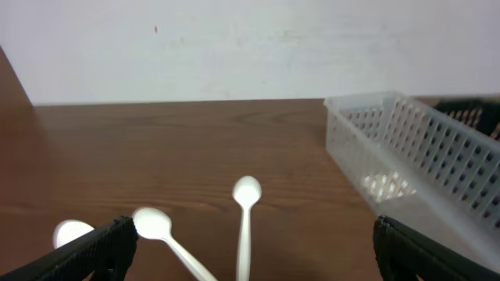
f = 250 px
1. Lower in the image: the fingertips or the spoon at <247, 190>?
The fingertips
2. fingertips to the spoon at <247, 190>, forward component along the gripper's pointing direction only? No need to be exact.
~21 centimeters
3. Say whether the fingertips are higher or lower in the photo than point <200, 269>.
Higher
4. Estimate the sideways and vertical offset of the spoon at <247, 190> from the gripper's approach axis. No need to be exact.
Left 1 centimeter and down 14 centimeters
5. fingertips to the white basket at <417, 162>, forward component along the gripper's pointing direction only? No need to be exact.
~23 centimeters
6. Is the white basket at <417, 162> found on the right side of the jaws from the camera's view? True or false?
True
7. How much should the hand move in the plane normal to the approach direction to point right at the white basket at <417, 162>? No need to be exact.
Right 23 centimeters and down 11 centimeters
